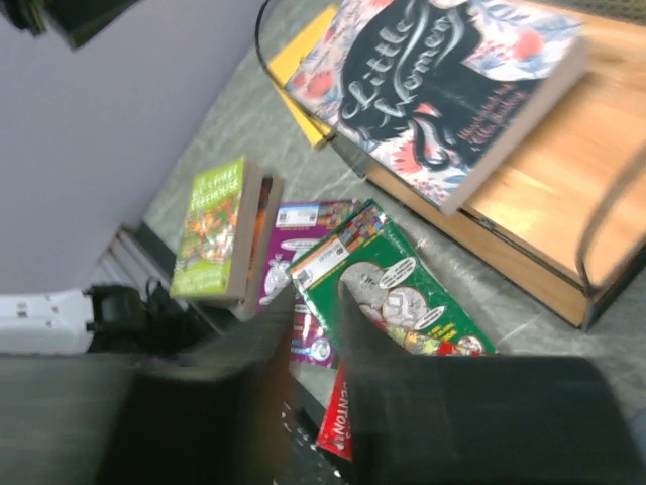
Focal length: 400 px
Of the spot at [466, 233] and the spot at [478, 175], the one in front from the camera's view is the spot at [478, 175].
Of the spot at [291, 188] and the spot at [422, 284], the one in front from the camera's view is the spot at [422, 284].
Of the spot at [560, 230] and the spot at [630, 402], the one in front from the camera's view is the spot at [560, 230].
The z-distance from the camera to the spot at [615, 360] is 13.0 inches.
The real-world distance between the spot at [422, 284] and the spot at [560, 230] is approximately 7.1 inches.
